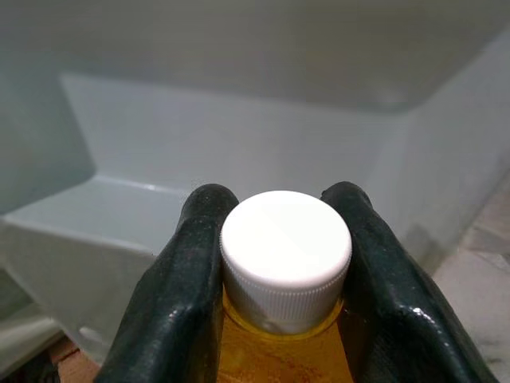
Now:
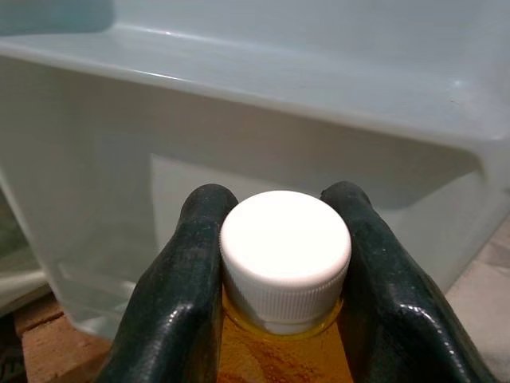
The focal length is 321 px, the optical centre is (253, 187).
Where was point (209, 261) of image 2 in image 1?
on the gripper
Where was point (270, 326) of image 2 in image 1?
moved
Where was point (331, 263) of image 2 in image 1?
on the gripper
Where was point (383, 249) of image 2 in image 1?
on the gripper
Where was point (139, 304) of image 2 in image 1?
on the gripper
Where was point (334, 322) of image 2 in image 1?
on the gripper
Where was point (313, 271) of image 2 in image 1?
on the gripper
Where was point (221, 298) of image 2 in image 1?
on the gripper
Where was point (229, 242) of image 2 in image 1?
on the gripper
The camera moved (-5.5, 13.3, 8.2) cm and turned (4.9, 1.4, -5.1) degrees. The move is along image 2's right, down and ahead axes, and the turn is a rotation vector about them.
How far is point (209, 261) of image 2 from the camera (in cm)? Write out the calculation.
Match in image 1: it moves with the camera, so can't triangulate
Depth by eye ≈ 6.3 cm
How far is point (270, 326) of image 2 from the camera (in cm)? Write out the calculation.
Match in image 1: it moved, so can't triangulate
Depth by eye ≈ 6.8 cm
